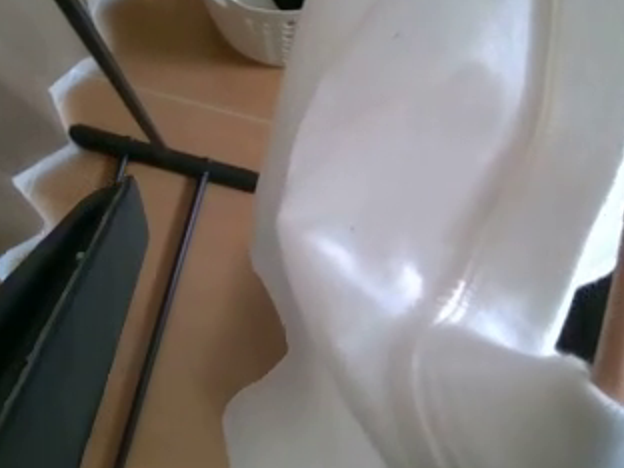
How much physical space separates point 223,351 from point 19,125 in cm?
57.2

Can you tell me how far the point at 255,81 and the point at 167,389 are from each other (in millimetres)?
669

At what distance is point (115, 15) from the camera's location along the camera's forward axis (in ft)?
4.72

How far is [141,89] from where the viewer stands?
1.41m

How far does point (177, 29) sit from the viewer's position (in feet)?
4.71

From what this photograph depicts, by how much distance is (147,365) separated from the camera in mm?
1320

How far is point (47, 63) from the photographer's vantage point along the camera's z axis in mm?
1288

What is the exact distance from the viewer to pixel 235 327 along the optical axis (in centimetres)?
134.1

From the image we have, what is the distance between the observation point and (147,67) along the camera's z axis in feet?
4.66

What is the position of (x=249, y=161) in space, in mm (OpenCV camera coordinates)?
(-130, -155, 1386)

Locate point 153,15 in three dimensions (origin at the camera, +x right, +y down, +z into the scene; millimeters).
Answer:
(-346, -482, 1440)

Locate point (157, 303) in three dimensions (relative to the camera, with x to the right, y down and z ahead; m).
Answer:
(-0.311, 0.139, 1.344)

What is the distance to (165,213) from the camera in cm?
136.9

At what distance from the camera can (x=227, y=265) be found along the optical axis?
4.460ft
